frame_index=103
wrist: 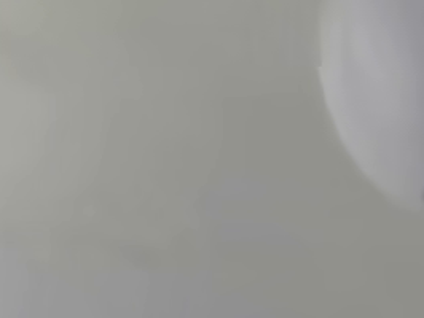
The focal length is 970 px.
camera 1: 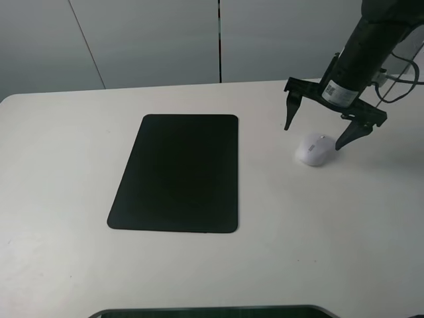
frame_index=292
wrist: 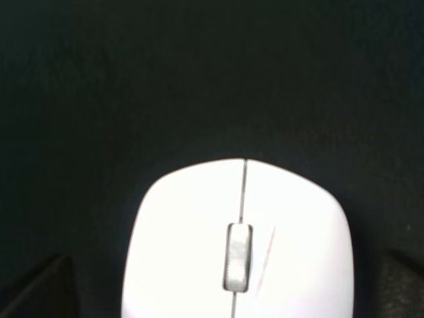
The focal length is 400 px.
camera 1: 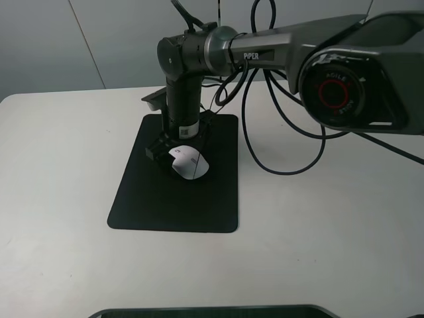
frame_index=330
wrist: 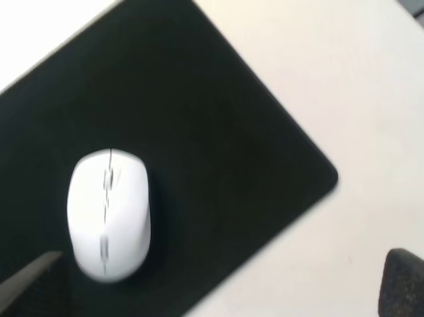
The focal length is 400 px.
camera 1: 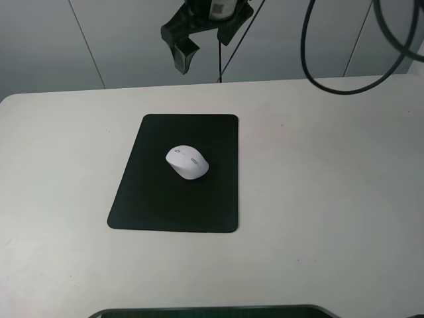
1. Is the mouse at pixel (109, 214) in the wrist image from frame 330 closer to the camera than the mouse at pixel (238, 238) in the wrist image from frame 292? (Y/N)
N
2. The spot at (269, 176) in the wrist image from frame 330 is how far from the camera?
369 millimeters
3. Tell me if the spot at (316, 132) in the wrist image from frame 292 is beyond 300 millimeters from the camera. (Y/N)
N
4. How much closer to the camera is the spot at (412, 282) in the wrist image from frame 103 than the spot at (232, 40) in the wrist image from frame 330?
157 millimeters
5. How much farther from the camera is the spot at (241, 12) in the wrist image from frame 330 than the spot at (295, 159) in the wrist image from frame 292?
263 millimeters
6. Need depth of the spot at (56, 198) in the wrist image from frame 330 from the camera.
349 millimeters
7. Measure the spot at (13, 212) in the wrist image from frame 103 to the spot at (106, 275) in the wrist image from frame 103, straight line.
28 millimeters
